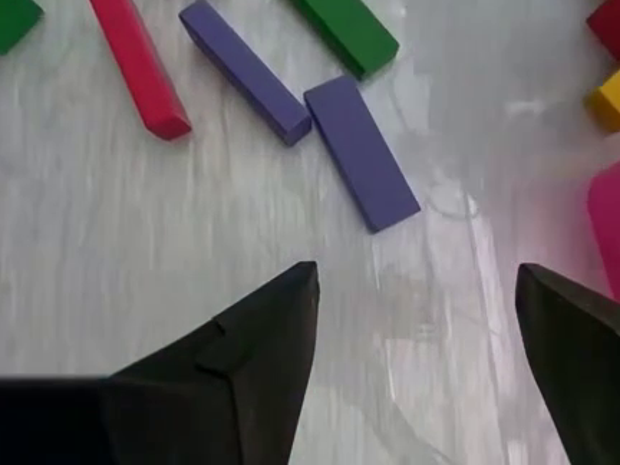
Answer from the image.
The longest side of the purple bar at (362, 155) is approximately 75 millimetres.
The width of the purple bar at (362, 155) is 26 millimetres.
